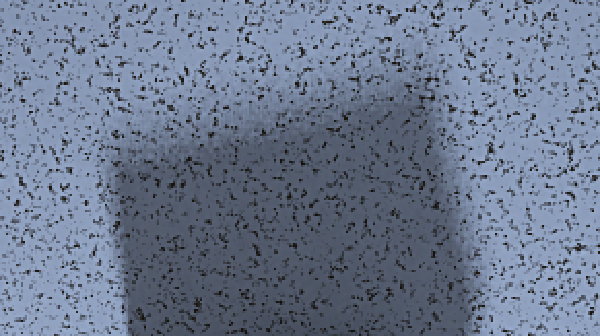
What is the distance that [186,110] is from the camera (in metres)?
0.24

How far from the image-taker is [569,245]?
230mm

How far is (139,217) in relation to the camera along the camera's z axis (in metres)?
0.24

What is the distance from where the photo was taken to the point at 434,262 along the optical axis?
23.6 centimetres

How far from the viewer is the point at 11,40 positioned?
0.24 metres

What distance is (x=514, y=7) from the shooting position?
218mm

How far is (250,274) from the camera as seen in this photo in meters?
0.24
